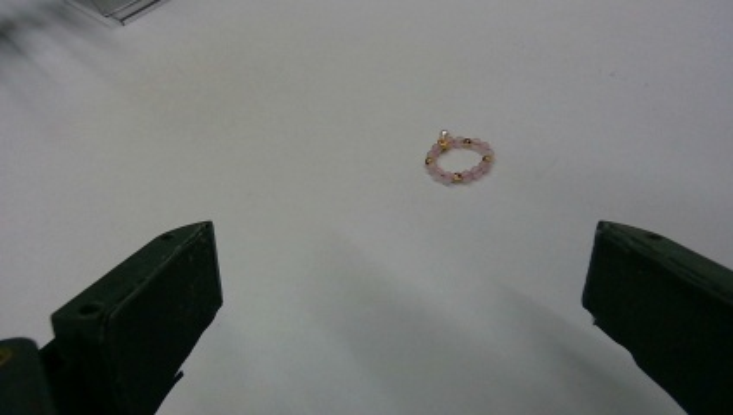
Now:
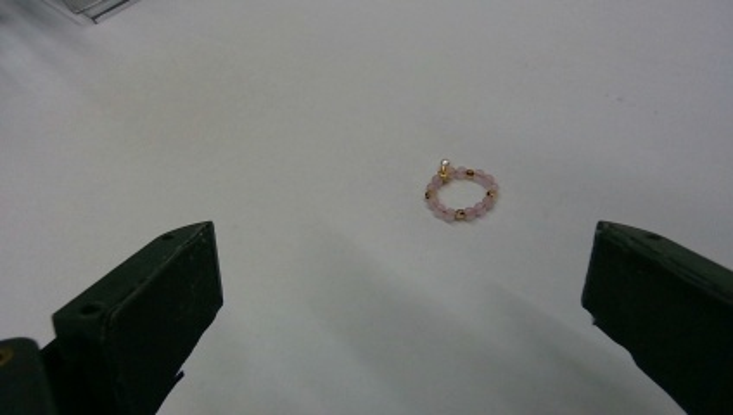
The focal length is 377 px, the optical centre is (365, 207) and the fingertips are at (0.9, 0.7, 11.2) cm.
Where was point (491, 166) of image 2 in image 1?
[487, 134]
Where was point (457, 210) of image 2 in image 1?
[454, 173]
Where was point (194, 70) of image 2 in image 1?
[213, 62]
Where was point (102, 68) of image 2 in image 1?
[129, 63]
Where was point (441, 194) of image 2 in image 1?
[440, 160]
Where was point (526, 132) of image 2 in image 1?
[521, 105]
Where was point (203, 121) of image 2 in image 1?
[220, 107]
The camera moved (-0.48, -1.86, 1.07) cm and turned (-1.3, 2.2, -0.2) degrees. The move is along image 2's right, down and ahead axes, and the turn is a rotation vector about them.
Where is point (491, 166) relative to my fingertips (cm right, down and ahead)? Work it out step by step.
Match in image 1: (487, 134)
Lens distortion: small
With the camera's turn undone = (487, 134) rotated by (1.3, -2.2, 0.2) degrees = (472, 126)
Parallax in y = 126 - 166 = -40 px
Pixels from centre = 126 - 207 = -81 px
Depth = (focal length * move down - pixels from centre * move ahead) / parallax = (377 * (-1.86) - (-81) * 1.07) / (-40) = (-701.22 - (-86.67)) / (-40) = -614.55 / (-40) = 15.4 cm
Right of the camera = (x - centre x) * depth / focal length = (491 - 365) * 15.4 / 377 = 5.1 cm
Down from the camera = (y - centre y) * depth / focal length = (166 - 207) * 15.4 / 377 = -1.7 cm
Offset = (right, down, depth) - fingertips = (5.1, -1.7, 15.4) - (0.9, 0.7, 11.2) = (4.2, -2.4, 4.2) cm
Between the fingers? no
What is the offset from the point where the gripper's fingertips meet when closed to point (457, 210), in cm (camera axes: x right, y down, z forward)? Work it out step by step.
Match in image 1: (454, 173)
Lens distortion: small
With the camera's turn undone = (454, 173) rotated by (1.3, -2.2, 0.2) degrees = (439, 165)
Parallax in y = 165 - 210 = -45 px
Pixels from centre = 165 - 207 = -42 px
Depth = (focal length * move down - pixels from centre * move ahead) / parallax = (377 * (-1.86) - (-42) * 1.07) / (-45) = (-701.22 - (-44.94)) / (-45) = -656.28 / (-45) = 14.6 cm
Right of the camera = (x - centre x) * depth / focal length = (457 - 365) * 14.6 / 377 = 3.6 cm
Down from the camera = (y - centre y) * depth / focal length = (210 - 207) * 14.6 / 377 = 0.1 cm
Offset = (right, down, depth) - fingertips = (3.6, 0.1, 14.6) - (0.9, 0.7, 11.2) = (2.7, -0.6, 3.4) cm
Between the fingers? no
